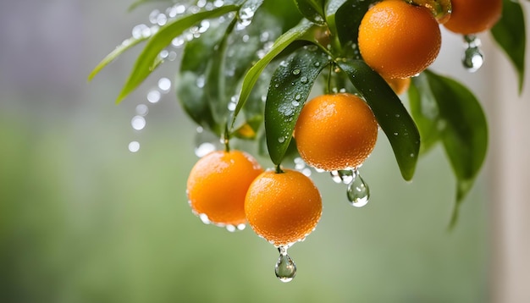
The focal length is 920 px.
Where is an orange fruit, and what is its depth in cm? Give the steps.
Location: (335, 131)
Endpoints: (296, 142), (376, 121)
Size in pixels = √((376 − 296)² + (142 − 121)²) = 83 px
Actual size ≈ 2.9 cm
Distance from the camera = focal length × actual size ÷ size in pixels = 920 × 2.9 ÷ 83 = 32.1 cm
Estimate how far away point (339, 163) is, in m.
0.324
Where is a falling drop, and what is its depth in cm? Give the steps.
Location: (358, 191)
Endpoints: (356, 169), (360, 206)
Size in pixels = √((360 − 356)² + (206 − 169)²) = 37 px
Actual size ≈ 1.5 cm
Distance from the camera = focal length × actual size ÷ size in pixels = 920 × 1.5 ÷ 37 = 37.3 cm
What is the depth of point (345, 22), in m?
0.342
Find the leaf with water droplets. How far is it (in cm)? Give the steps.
Location: (460, 131)
Endpoints: (451, 79), (453, 224)
Size in pixels = √((453 − 451)² + (224 − 79)²) = 145 px
Actual size ≈ 6.7 cm
Distance from the camera = focal length × actual size ÷ size in pixels = 920 × 6.7 ÷ 145 = 42.5 cm
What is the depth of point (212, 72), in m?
0.389
